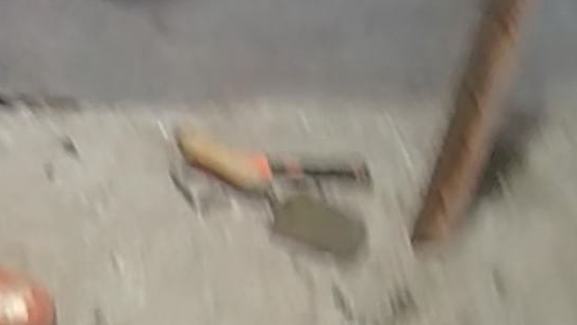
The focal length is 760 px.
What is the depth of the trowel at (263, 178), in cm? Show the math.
Opposite edges: (175, 143), (370, 183)
Physical size ≈ 28.2 cm
Size in the image = sqrt((370 - 175)^2 + (183 - 143)^2) = 199 px
Depth = focal length * physical size / size in the image = 760 * 28.2 / 199 = 107.7 cm
